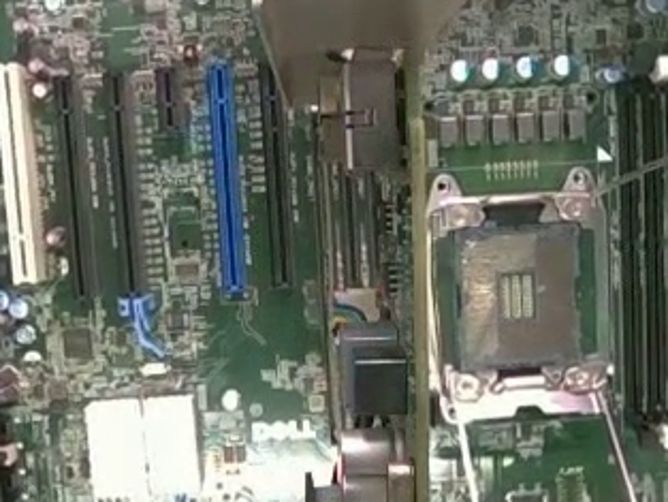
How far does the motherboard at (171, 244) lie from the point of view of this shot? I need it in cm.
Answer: 34.3
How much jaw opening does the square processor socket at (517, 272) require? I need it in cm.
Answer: 4.8
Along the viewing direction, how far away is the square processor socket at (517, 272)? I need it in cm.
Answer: 34.5
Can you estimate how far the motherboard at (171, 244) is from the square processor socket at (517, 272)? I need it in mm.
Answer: 142
